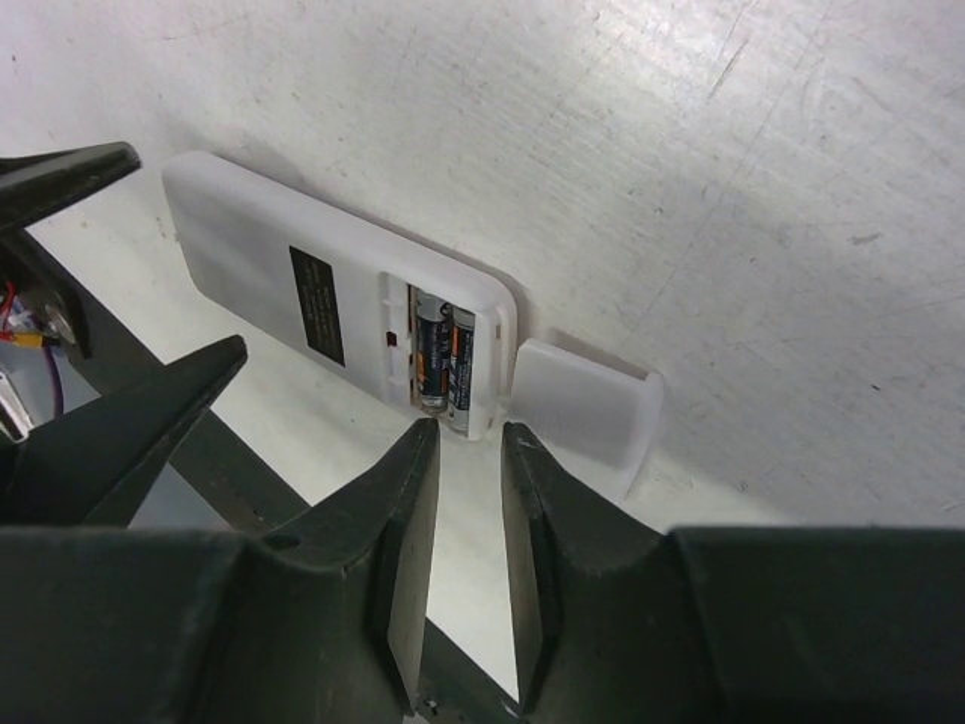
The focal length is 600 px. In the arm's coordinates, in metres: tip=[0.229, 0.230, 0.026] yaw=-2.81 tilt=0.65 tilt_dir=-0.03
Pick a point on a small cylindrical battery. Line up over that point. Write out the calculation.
Small cylindrical battery: at (463, 320)
Spot straight below the gripper: (497, 405)
Gap right in the image ≈ -0.010 m
Gap up in the image ≈ 0.024 m
Image right, in the arm's axes = (cos(yaw), sin(yaw)) = (cos(-2.81), sin(-2.81)) = (-0.946, -0.326)
Image up, in the arm's axes = (-sin(yaw), cos(yaw)) = (0.326, -0.946)
Move = gap right * image right + gap up * image up = -0.010 * (-0.946, -0.326) + 0.024 * (0.326, -0.946) = (0.017, -0.019) m
Target = tip + move = (0.229, 0.230) + (0.017, -0.019) = (0.246, 0.211) m
Length of the move = sqrt(0.017^2 + (-0.019)^2) = 0.025 m
Lined up to begin with (within 0.02 m)? 0.025 >= 0.02, so no
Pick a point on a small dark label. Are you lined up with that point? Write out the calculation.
Small dark label: at (312, 275)
Spot straight below the gripper: (497, 405)
Gap right in the image ≈ -0.059 m
Gap up in the image ≈ 0.023 m
Image right, in the arm's axes = (cos(yaw), sin(yaw)) = (cos(-2.81), sin(-2.81)) = (-0.946, -0.326)
Image up, in the arm's axes = (-sin(yaw), cos(yaw)) = (0.326, -0.946)
Move = gap right * image right + gap up * image up = -0.059 * (-0.946, -0.326) + 0.023 * (0.326, -0.946) = (0.063, -0.003) m
Target = tip + move = (0.229, 0.230) + (0.063, -0.003) = (0.292, 0.227) m
Length of the move = sqrt(0.063^2 + (-0.003)^2) = 0.063 m
Lined up (within 0.02 m)? 0.063 >= 0.02, so no
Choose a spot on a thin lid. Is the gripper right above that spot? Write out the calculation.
Thin lid: at (594, 415)
Spot straight below the gripper: (497, 405)
Gap right in the image ≈ 0.026 m
Gap up in the image ≈ 0.007 m
Image right, in the arm's axes = (cos(yaw), sin(yaw)) = (cos(-2.81), sin(-2.81)) = (-0.946, -0.326)
Image up, in the arm's axes = (-sin(yaw), cos(yaw)) = (0.326, -0.946)
Move = gap right * image right + gap up * image up = 0.026 * (-0.946, -0.326) + 0.007 * (0.326, -0.946) = (-0.022, -0.015) m
Target = tip + move = (0.229, 0.230) + (-0.022, -0.015) = (0.207, 0.215) m
Length of the move = sqrt((-0.022)^2 + (-0.015)^2) = 0.027 m
Lined up (within 0.02 m)? 0.027 >= 0.02, so no
